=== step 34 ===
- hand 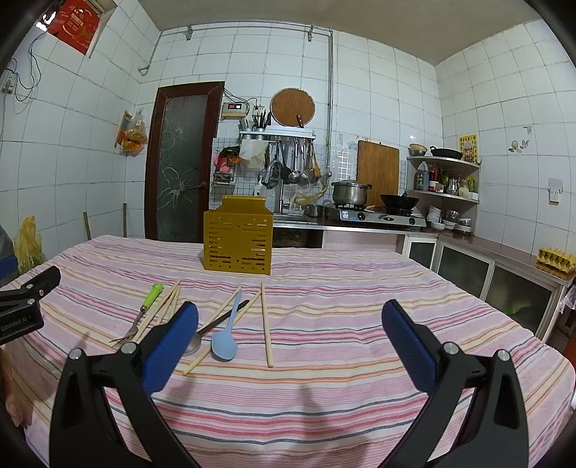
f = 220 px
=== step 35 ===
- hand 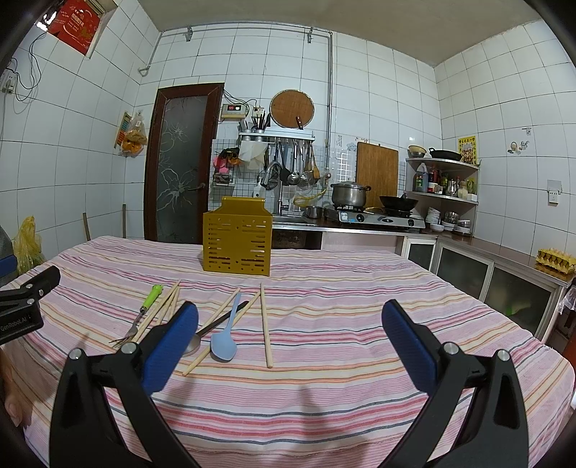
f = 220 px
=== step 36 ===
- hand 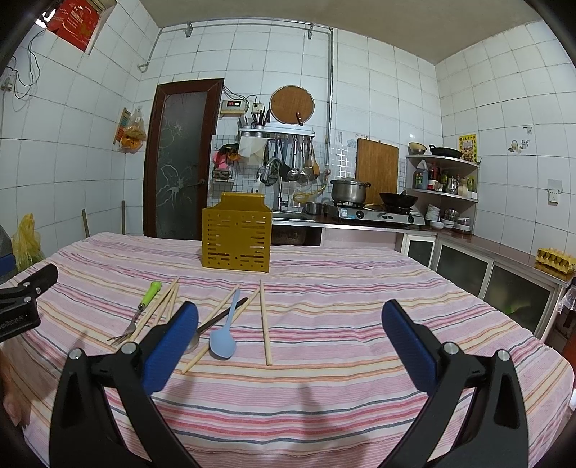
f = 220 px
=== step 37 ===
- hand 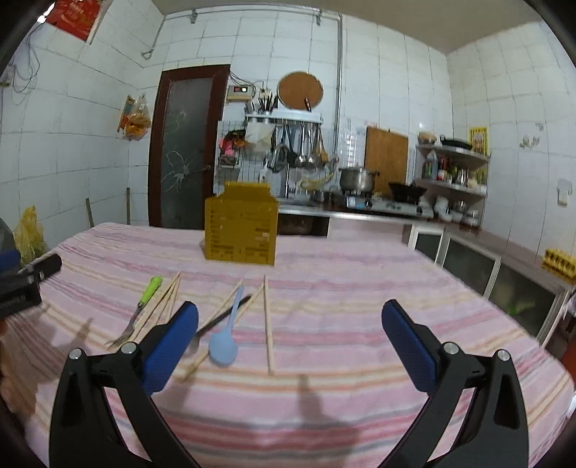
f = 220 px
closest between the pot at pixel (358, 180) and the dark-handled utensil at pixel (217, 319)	The dark-handled utensil
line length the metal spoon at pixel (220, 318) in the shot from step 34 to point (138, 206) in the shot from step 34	6.2ft
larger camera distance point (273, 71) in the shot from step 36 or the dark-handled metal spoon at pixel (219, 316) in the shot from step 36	Point (273, 71) in the shot from step 36
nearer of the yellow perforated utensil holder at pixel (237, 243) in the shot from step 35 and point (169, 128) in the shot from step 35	The yellow perforated utensil holder at pixel (237, 243) in the shot from step 35
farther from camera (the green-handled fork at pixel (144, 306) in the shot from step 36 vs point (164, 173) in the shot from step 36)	Point (164, 173) in the shot from step 36
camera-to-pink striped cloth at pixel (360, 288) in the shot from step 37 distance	1.2ft
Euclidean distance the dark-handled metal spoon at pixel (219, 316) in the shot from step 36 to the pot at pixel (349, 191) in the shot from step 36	4.3ft
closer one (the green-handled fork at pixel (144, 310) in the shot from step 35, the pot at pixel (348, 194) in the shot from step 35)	The green-handled fork
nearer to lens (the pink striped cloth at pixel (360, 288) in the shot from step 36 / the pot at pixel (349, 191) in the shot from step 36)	The pink striped cloth
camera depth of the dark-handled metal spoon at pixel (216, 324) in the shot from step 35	0.9ft
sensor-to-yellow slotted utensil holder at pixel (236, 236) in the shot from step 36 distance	1.5ft
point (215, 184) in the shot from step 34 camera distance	5.5ft
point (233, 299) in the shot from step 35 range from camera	1.2ft
